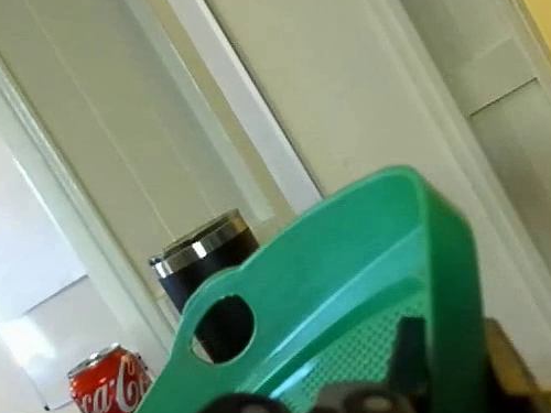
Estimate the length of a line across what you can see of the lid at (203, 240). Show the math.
True size ≈ 8.2 cm
Endpoints: (153, 269), (242, 218)
Size in the image = √((242 − 153)² + (269 − 218)²) = 103 px
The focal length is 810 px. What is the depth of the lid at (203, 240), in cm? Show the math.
Depth = focal length × true size / size in the image = 810 × 8.2 / 103 = 64.5 cm
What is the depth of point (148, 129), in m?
0.797
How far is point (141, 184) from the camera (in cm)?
75.9
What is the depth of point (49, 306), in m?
2.135
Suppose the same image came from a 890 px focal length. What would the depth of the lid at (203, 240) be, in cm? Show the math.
Depth = focal length × true size / size in the image = 890 × 8.2 / 103 = 70.9 cm
